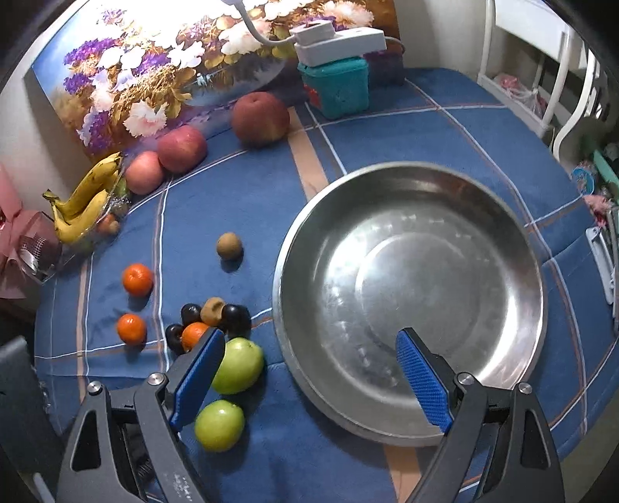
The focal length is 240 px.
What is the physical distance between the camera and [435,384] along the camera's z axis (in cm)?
6.9

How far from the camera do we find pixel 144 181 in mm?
283

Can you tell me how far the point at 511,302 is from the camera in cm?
15.2

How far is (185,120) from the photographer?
0.955 feet

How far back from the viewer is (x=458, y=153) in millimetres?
223

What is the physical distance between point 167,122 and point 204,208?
0.637 ft

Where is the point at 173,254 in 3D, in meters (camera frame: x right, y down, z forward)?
(-0.158, -0.013, 0.246)

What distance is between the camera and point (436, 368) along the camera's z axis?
0.246 ft

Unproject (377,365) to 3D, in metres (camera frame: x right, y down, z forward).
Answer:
(0.053, 0.077, 0.167)

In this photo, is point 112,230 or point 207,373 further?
point 112,230

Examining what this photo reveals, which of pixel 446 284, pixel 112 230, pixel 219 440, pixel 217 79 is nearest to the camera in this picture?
pixel 219 440

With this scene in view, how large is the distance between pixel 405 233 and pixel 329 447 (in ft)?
0.642

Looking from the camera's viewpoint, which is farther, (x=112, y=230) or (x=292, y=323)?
(x=112, y=230)

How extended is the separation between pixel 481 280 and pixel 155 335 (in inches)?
13.06

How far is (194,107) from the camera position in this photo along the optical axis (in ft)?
0.913

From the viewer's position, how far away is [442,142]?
0.233 metres

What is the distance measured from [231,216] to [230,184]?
50mm
